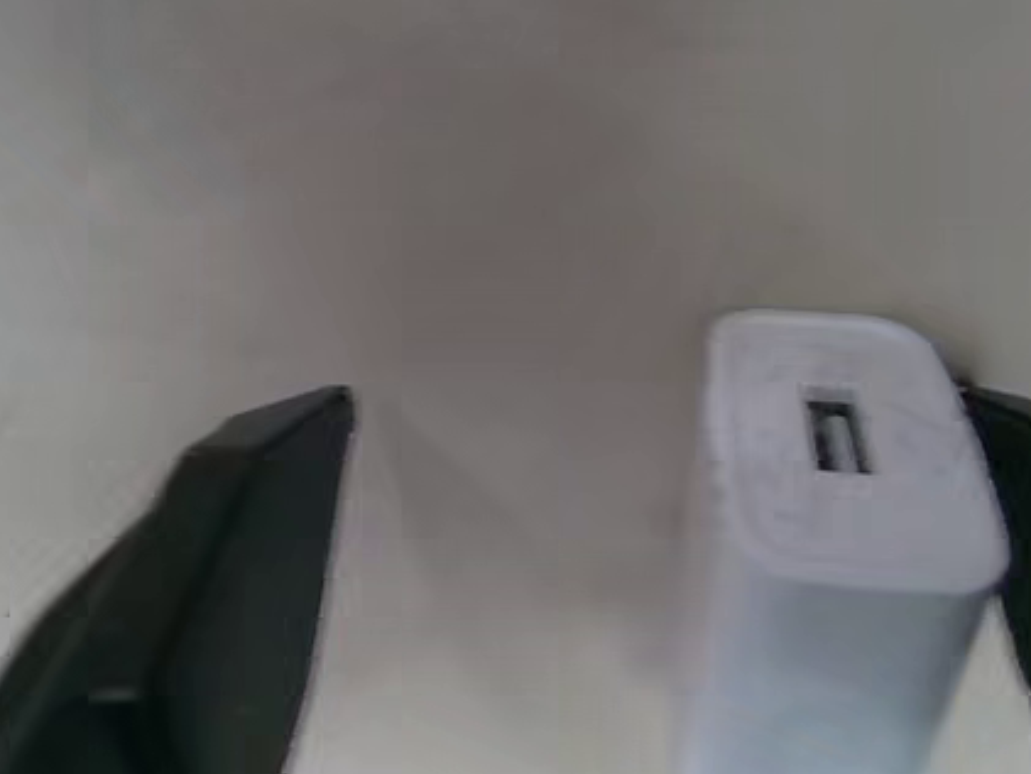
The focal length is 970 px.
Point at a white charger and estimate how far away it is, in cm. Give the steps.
Location: (836, 586)
Endpoints: (696, 599), (979, 618)
Span in the image = √((979 - 696)² + (618 - 599)²) = 284 px
Physical span ≈ 2.3 cm
Depth = focal length · physical span / span in the image = 970 · 2.3 / 284 = 7.9 cm
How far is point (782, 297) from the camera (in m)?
0.099
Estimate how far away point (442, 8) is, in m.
0.086
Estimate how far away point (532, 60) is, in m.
0.088
